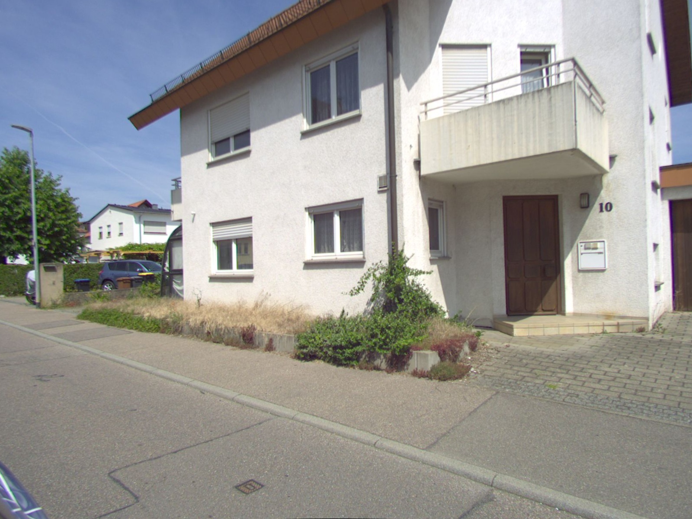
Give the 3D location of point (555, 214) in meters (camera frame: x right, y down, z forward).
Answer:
(3.79, -0.79, 7.87)

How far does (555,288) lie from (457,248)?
184 cm

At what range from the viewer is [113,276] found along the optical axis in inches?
807

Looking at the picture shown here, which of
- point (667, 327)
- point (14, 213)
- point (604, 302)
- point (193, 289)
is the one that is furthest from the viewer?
point (14, 213)

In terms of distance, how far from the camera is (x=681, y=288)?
28.9ft

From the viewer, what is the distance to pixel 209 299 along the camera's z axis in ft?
33.9

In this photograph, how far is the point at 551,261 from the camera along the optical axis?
784 centimetres

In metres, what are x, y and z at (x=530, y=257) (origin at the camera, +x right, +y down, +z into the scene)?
(3.32, -0.03, 7.81)

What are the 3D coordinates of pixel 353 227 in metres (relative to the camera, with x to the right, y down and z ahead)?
(0.14, -0.57, 7.91)

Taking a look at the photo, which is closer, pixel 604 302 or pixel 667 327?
pixel 667 327

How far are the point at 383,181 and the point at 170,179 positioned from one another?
7844 millimetres

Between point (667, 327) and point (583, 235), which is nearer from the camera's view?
point (667, 327)

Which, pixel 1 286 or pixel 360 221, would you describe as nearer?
pixel 360 221

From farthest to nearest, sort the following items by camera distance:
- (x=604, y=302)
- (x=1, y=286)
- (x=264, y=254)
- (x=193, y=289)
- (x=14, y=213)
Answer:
(x=14, y=213) > (x=1, y=286) > (x=193, y=289) > (x=264, y=254) > (x=604, y=302)

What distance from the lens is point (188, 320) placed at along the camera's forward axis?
8.83 m

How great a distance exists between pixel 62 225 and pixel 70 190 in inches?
91.8

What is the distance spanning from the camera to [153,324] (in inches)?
375

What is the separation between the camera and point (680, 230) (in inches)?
349

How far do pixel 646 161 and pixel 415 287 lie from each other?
14.0 ft

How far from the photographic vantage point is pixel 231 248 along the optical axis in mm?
10605

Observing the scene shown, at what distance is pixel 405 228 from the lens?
6.84 meters

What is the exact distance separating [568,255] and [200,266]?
26.6 ft

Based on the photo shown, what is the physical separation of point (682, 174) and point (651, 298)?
126 inches
